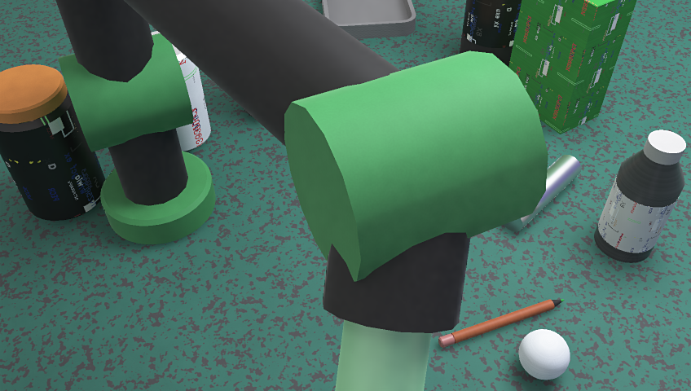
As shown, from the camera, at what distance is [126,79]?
0.532 meters

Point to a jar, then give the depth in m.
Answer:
(46, 144), 0.593 m

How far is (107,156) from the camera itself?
0.733 m

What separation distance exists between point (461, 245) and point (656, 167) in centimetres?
34.2

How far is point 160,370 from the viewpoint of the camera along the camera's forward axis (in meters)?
0.543

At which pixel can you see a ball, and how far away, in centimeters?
[544,354], 50.8 centimeters

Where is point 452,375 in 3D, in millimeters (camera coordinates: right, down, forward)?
(88, 149, 536)

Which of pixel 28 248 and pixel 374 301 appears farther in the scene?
pixel 28 248

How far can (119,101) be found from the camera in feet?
1.747

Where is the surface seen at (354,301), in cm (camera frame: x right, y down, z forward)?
(0.4, 4.6, 27.9)

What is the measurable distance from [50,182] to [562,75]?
0.540 m

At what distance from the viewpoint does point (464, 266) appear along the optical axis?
29.5 centimetres

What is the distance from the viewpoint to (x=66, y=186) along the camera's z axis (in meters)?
0.632

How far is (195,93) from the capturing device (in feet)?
2.288

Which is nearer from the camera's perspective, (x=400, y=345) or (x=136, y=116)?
(x=400, y=345)

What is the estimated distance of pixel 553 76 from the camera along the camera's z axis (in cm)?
72.3

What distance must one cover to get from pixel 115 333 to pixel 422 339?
0.368 meters

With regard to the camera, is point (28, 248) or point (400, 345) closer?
point (400, 345)

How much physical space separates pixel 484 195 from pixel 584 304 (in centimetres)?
36.3
